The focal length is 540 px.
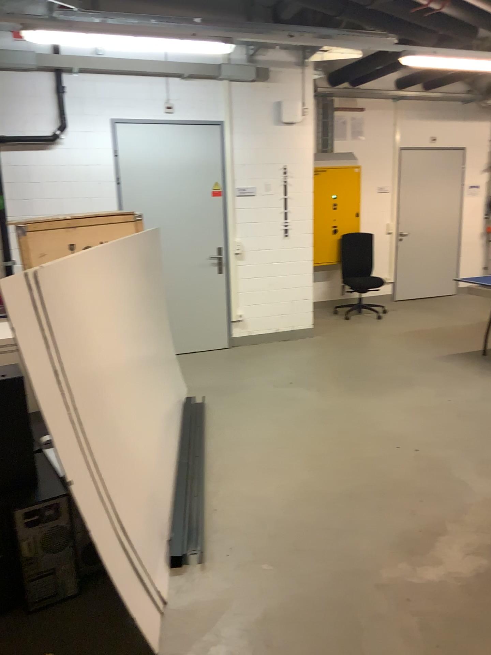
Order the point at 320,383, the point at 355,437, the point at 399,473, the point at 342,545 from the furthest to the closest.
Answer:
the point at 320,383
the point at 355,437
the point at 399,473
the point at 342,545

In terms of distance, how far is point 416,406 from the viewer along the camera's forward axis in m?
4.07

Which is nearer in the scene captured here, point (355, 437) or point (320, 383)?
point (355, 437)

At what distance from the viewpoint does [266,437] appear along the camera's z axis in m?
3.63

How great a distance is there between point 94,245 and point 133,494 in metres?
1.22

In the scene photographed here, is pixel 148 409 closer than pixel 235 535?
No

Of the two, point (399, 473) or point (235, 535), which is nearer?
point (235, 535)

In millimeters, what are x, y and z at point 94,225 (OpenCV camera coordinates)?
(-1029, -653, 3725)

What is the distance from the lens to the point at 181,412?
400 cm

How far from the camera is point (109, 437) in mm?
2293

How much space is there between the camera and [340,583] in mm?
2215

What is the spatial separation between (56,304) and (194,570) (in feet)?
4.20

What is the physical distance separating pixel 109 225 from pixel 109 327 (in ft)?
4.25

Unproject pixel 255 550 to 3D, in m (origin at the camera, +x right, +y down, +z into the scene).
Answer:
(0.05, 1.04, 2.45)

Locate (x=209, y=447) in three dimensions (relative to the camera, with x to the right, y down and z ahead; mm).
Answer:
(-225, 824, 3506)

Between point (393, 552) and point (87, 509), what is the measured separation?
1360 millimetres

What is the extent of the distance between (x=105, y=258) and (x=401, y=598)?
202 cm

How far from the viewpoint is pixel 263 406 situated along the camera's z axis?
13.7 feet

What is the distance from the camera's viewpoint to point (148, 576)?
2123mm

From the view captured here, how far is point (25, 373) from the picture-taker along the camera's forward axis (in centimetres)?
171

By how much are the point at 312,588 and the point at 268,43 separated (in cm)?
397

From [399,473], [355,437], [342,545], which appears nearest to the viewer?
[342,545]

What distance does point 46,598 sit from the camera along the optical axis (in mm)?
2145
